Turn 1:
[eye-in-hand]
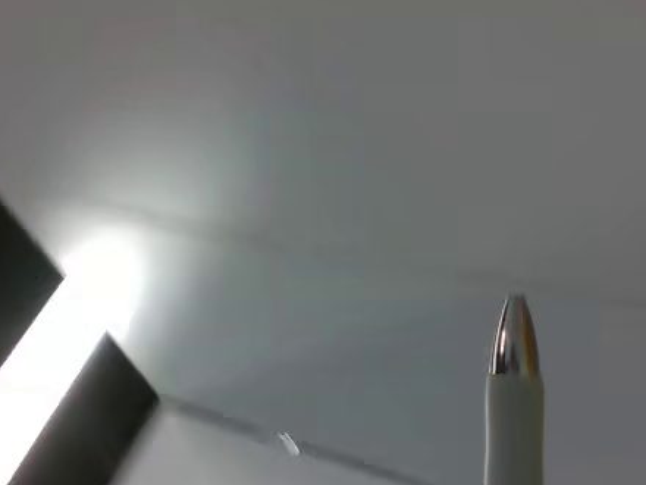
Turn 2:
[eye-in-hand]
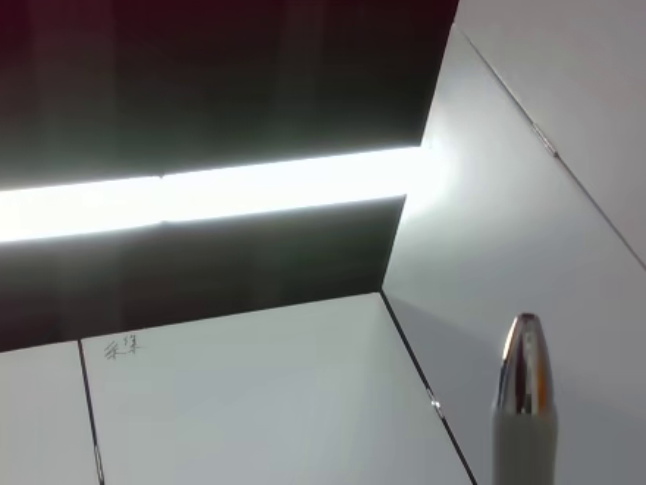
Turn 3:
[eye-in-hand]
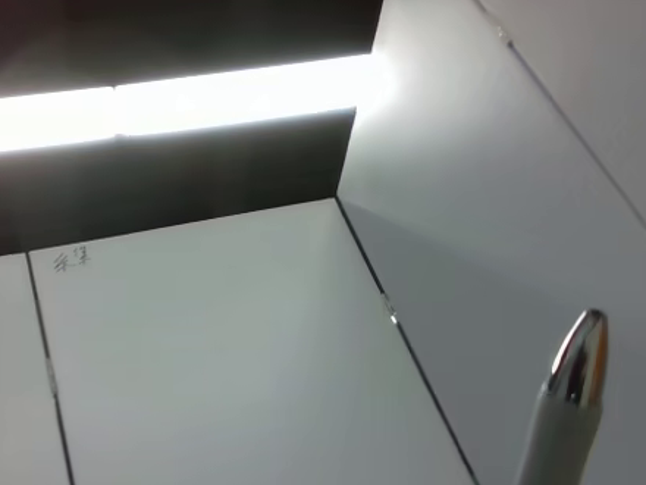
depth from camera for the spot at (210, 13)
About 297.2 cm.
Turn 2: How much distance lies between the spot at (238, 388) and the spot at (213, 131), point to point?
I get 210.5 cm.
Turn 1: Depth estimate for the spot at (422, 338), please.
Estimated at 75.4 cm.
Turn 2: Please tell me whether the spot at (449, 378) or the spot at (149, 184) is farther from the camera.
The spot at (149, 184) is the more distant one.
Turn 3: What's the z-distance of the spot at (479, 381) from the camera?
It's roughly 89.6 cm from the lens.
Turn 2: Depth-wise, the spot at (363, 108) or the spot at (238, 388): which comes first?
I'd say the spot at (238, 388).
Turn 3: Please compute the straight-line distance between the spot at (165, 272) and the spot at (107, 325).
The distance is about 10.2 cm.
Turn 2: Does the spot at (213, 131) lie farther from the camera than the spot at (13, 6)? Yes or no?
yes
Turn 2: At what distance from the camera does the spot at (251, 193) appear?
Roughly 325.4 cm from the viewpoint.
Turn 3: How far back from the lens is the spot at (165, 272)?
Depth: 108.5 cm.
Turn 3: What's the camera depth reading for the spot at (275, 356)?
101.9 cm from the camera.
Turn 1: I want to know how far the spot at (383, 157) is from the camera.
It's about 60.0 cm away.
